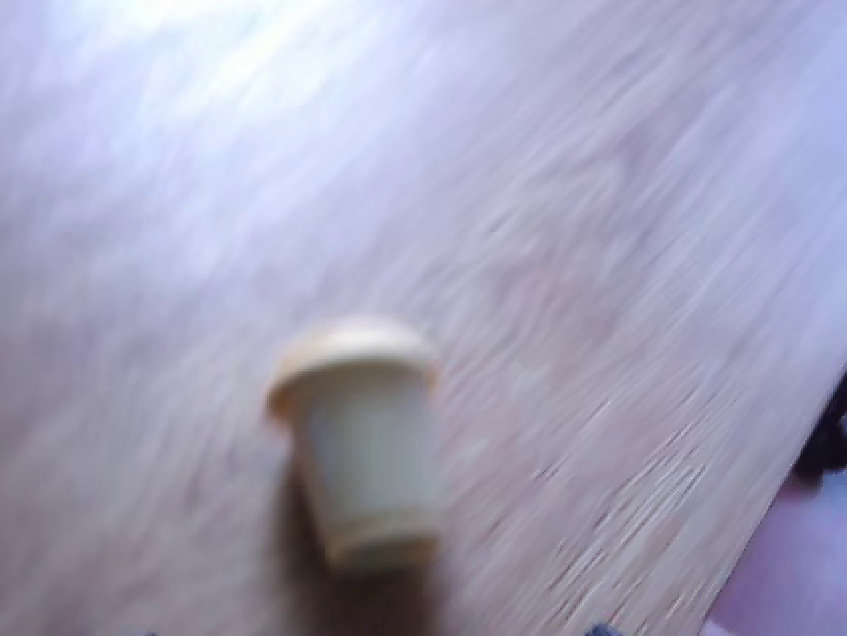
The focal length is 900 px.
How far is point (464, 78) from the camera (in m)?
0.305
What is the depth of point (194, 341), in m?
0.216
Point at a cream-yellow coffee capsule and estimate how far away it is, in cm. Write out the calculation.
Location: (353, 383)
Edge pixels: (294, 447), (431, 443)
Span in pixels = √((431 − 294)² + (447 − 443)²) = 137 px
Physical span ≈ 2.7 cm
Depth = focal length × physical span ÷ span in pixels = 900 × 2.7 ÷ 137 = 17.7 cm
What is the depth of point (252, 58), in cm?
29.4
